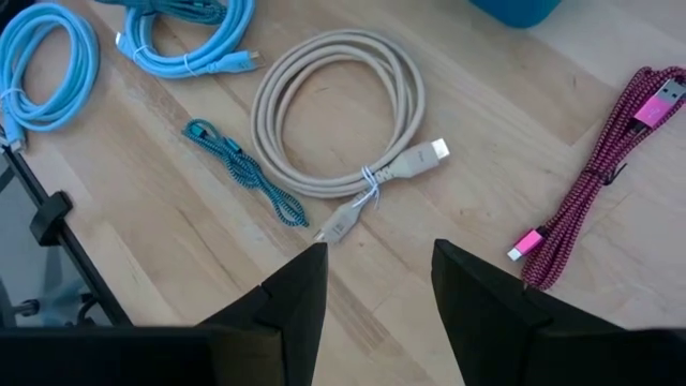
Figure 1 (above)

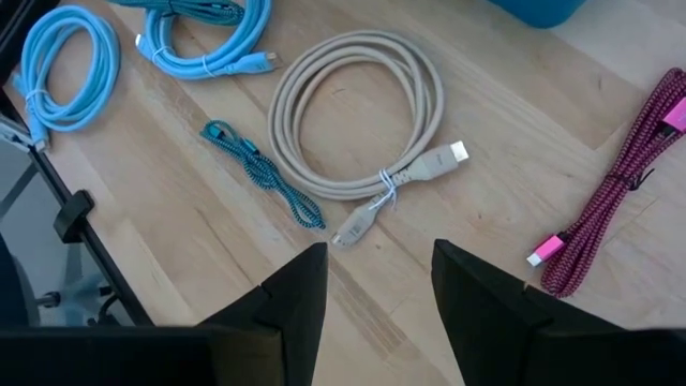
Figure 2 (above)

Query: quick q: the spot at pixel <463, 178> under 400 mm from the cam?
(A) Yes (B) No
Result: (A)
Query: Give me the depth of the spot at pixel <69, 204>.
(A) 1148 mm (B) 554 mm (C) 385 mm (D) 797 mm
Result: (C)
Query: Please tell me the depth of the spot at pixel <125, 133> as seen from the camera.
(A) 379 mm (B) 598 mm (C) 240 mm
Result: (A)
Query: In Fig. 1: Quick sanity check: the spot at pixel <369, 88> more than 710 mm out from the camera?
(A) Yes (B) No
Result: (B)
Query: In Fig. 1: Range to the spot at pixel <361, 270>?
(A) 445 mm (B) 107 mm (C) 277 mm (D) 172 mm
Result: (C)
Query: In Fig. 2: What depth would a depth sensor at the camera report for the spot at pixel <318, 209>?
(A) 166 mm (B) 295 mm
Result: (B)
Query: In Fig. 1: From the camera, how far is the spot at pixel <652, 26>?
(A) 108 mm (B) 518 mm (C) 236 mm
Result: (C)
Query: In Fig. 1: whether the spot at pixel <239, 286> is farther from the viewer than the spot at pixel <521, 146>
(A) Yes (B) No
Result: (A)
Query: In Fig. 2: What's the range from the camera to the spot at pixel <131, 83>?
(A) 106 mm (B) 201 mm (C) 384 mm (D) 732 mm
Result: (C)
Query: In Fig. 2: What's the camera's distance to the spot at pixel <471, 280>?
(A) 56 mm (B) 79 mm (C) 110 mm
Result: (B)
